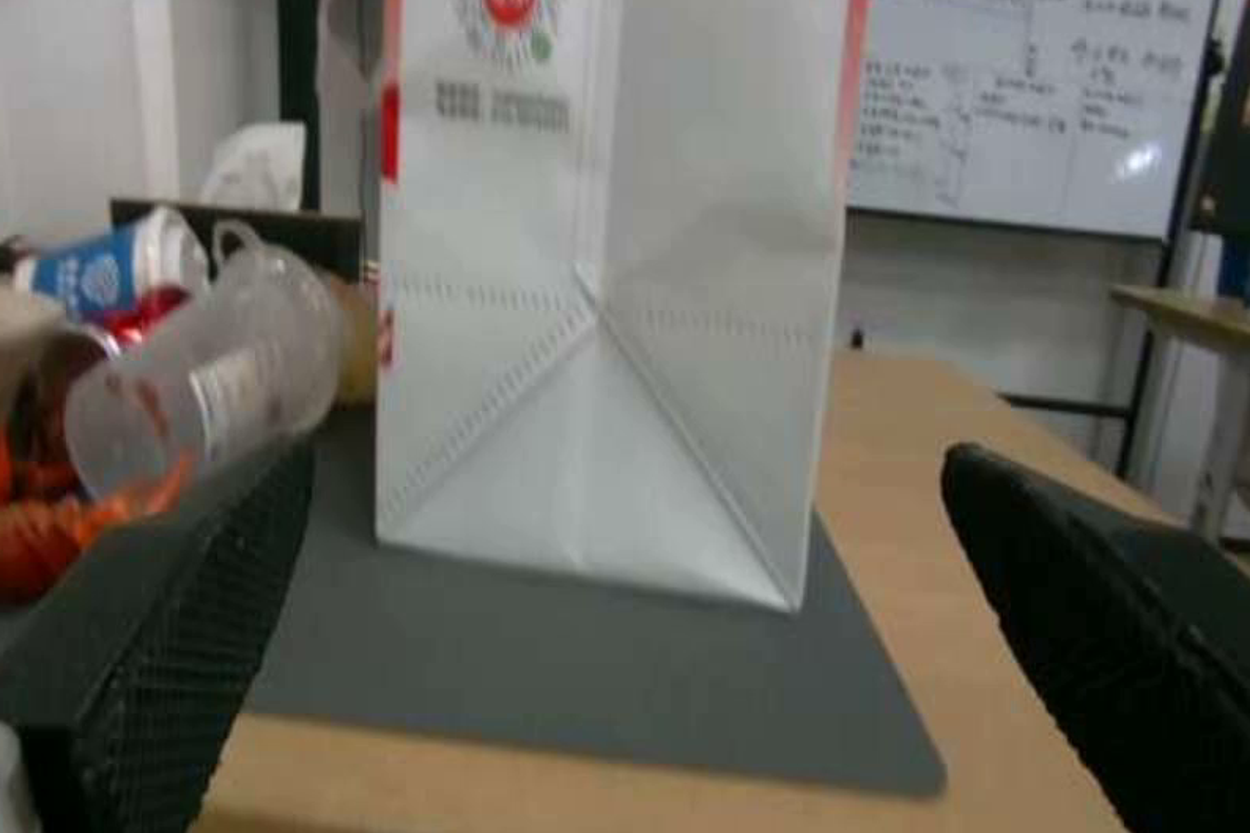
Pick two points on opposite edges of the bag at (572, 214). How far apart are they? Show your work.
Physical size ~ 18.5 cm
Opposite edges: (382, 200), (840, 234)
Size in pixels = sqrt((840 - 382)**2 + (234 - 200)**2) = 459 px
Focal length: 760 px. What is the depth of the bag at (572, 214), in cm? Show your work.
Depth = focal length * physical size / size in pixels = 760 * 18.5 / 459 = 30.6 cm
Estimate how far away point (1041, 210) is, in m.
2.47
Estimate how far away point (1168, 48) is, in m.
2.34
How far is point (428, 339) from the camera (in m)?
0.33
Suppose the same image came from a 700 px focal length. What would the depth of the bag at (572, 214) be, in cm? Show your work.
Depth = focal length * physical size / size in pixels = 700 * 18.5 / 459 = 28.2 cm
